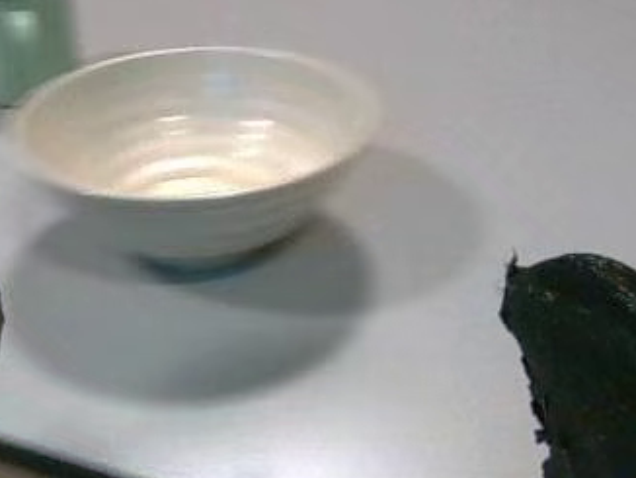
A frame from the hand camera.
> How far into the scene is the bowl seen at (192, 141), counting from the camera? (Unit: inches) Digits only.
15.2
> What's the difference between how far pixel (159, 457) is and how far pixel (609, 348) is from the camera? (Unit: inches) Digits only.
6.7
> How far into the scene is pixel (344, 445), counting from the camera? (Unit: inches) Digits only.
10.4
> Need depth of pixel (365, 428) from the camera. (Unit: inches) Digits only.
10.6
